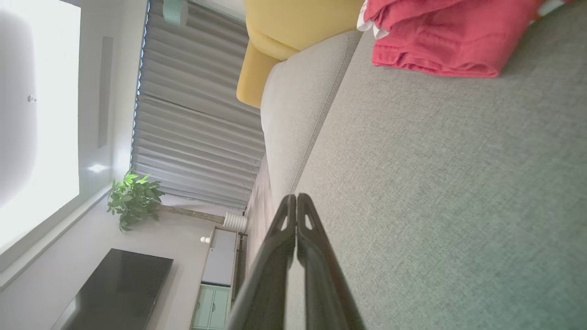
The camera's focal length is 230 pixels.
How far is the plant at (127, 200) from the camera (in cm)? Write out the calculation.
Real size ≈ 70.8 cm
Opposite edges: (108, 208), (158, 189)
Size in pixels = √((158 − 108)² + (208 − 189)²) = 53 px
Depth = focal length × real size / size in pixels = 230 × 70.8 / 53 = 307.2 cm
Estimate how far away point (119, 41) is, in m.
2.736
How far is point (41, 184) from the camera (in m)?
2.052
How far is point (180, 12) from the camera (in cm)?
250.5
